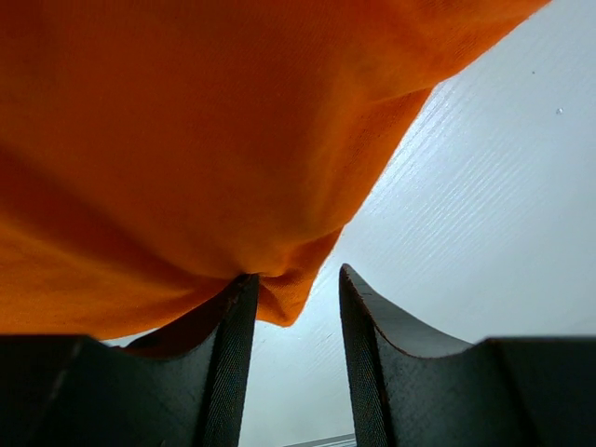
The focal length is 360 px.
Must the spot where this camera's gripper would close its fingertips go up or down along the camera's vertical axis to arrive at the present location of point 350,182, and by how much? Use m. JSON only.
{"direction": "up", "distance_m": 0.034}

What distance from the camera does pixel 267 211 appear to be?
0.14 meters

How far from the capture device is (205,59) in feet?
0.32

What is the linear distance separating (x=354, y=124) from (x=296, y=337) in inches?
5.95

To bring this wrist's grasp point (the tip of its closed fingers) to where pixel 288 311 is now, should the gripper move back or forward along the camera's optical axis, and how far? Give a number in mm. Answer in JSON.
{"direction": "forward", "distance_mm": 39}

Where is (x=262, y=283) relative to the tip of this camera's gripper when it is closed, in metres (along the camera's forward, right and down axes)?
(0.017, -0.016, 0.008)

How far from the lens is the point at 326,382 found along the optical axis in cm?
31.4

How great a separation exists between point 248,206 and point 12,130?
2.83 inches

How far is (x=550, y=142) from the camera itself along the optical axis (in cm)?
14.9

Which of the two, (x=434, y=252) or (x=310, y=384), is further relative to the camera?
(x=310, y=384)

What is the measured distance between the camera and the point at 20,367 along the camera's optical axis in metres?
0.03

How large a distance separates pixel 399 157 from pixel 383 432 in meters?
0.09

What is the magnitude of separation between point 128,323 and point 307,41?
0.14 m

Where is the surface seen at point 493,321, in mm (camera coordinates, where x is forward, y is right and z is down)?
(308, 164, 81)

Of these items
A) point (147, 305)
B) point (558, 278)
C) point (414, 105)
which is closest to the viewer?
point (414, 105)

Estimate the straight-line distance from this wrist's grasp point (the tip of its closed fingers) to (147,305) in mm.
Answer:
69

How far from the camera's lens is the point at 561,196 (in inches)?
7.20

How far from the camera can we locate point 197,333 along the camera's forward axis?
7.9cm

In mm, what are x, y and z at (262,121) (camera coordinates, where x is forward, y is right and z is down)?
(113, -12, -32)

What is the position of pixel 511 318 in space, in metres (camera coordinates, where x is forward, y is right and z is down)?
(0.314, 0.183, 0.081)

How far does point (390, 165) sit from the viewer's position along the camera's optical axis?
135 mm

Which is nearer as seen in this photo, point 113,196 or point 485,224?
point 113,196

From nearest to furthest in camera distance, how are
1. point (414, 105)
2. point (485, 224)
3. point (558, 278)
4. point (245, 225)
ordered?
point (414, 105) < point (245, 225) < point (485, 224) < point (558, 278)

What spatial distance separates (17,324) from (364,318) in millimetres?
152

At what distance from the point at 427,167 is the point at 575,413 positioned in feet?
0.40

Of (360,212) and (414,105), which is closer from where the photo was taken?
(414,105)

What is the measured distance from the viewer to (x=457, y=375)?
0.04m
